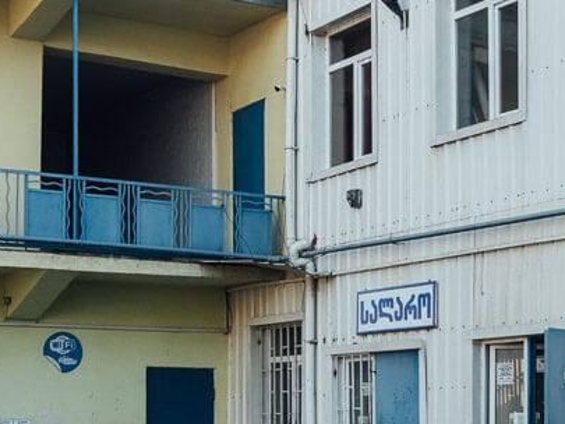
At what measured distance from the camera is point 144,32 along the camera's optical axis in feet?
55.7

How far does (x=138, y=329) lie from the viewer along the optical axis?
1661cm

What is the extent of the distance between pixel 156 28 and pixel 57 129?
688cm

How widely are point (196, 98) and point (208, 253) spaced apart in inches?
134

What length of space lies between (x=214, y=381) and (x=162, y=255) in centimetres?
237

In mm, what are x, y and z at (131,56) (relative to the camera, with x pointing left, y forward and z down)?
(1838, 16802, -1903)

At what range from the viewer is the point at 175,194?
15.8m

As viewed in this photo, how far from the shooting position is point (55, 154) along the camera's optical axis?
2330 centimetres

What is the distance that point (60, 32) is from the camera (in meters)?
16.3

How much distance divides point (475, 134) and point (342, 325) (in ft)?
10.3

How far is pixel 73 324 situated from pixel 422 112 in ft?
17.1

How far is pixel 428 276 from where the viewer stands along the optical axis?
44.3 ft

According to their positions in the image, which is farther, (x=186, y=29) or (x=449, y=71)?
(x=186, y=29)

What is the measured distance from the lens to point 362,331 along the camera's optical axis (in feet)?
47.7

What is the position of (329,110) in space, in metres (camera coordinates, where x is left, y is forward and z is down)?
(-0.56, 15.77, -1.18)

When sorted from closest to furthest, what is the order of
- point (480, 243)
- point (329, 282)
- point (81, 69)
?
point (480, 243) < point (329, 282) < point (81, 69)

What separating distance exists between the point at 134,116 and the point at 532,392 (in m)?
9.48

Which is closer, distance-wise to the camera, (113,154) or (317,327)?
(317,327)

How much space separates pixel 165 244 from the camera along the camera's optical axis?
15352mm

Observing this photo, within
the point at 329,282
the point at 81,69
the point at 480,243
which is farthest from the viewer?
the point at 81,69

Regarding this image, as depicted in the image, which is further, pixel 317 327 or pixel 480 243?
pixel 317 327

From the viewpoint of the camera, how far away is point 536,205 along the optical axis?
39.4ft

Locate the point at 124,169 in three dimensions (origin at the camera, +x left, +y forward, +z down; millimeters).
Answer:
(2333, 20305, -628)
